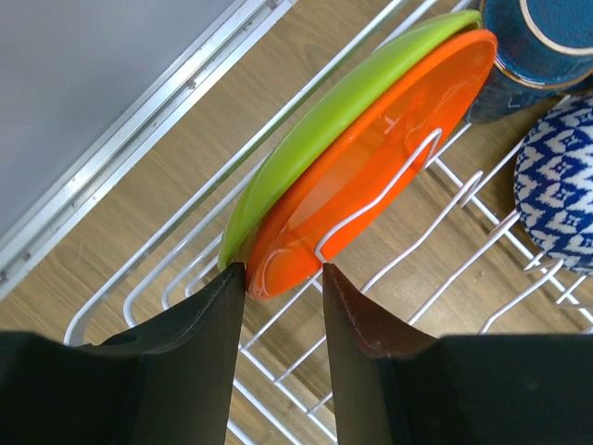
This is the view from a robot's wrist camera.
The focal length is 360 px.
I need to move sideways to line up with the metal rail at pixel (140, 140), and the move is 0.11 metres to the left.
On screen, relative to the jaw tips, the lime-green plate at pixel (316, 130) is higher.
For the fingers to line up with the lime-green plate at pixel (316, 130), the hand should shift 0.01 metres to the right.
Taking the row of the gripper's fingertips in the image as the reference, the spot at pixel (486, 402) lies below it.
